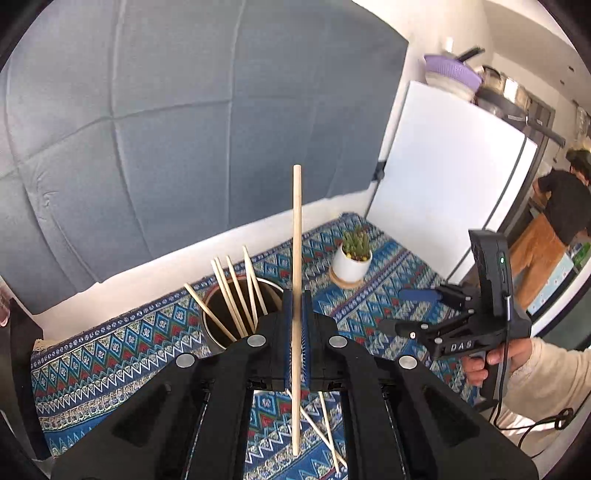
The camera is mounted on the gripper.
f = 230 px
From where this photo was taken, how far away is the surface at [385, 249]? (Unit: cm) 59.9 cm
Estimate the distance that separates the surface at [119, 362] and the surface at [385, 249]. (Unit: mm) 669 mm
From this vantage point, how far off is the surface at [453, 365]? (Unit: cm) 33.6 cm
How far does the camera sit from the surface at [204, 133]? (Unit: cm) 34.7 cm
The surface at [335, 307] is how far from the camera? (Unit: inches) 16.7 in
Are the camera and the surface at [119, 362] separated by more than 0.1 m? yep
